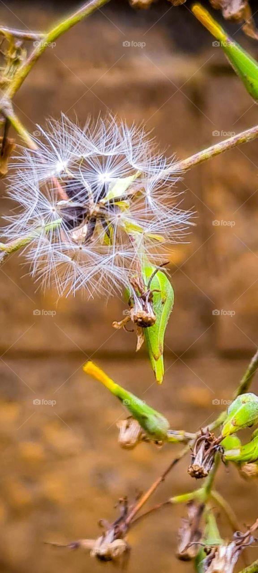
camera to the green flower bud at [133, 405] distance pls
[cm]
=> 10.7 centimetres, roughly.
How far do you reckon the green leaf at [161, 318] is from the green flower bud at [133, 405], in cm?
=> Around 1.2 centimetres.
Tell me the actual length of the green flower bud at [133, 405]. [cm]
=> About 1.3 centimetres.
